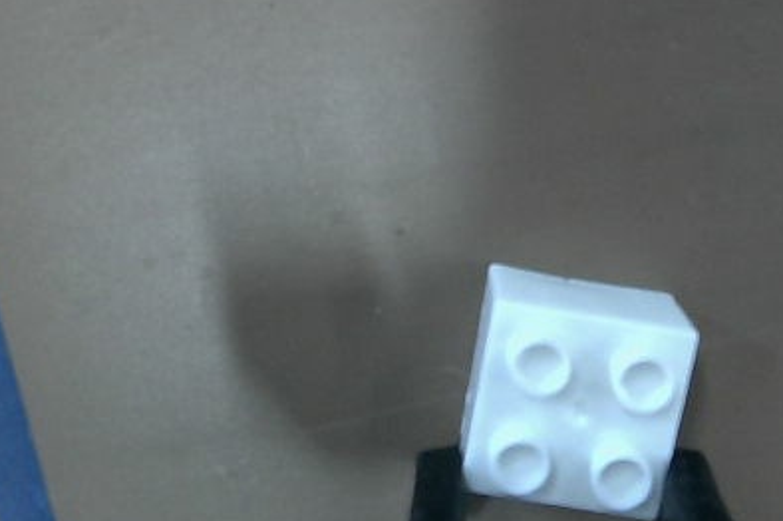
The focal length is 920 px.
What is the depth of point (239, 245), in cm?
16.2
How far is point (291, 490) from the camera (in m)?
0.17
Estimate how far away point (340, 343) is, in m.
0.17
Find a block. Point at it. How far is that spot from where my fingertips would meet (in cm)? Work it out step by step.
Where the fingertips would meet: at (569, 496), depth: about 16.0 cm
Block: at (583, 362), depth: about 14.6 cm
Ahead = object depth - fingertip depth = 14.6 - 16.0 = -1.4 cm
Right of the fingertips: about 0.1 cm
Down from the fingertips: about -2.7 cm
Distance = sqrt(ahead^2 + right^2 + down^2) = sqrt((-1.4)^2 + 0.1^2 + (-2.7)^2) = 3.0 cm
